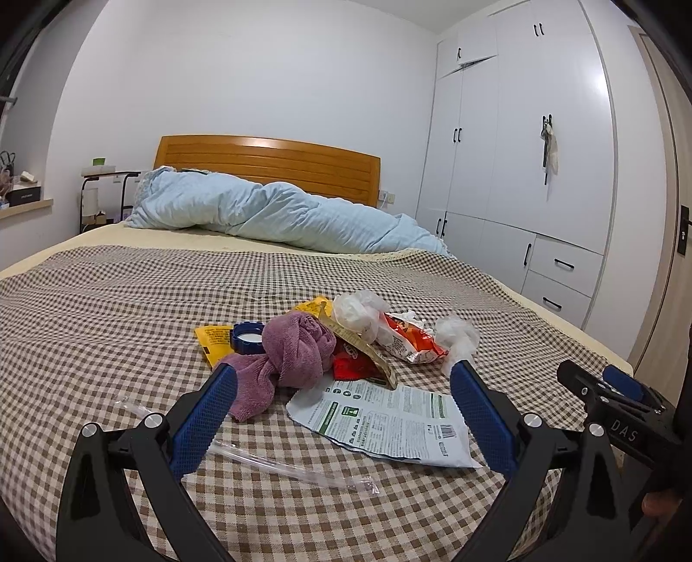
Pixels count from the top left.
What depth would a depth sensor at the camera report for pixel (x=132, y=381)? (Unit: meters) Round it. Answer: Looks like 0.18 m.
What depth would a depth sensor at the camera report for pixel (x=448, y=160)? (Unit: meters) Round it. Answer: Looks like 1.83 m.
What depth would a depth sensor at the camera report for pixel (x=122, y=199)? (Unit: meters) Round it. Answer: Looks like 1.21 m.
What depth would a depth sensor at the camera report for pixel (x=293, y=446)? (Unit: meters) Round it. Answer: Looks like 0.18 m.
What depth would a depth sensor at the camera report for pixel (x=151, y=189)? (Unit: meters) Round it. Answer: Looks like 1.02 m.
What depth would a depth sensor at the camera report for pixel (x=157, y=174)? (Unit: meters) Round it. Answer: Looks like 1.05 m.
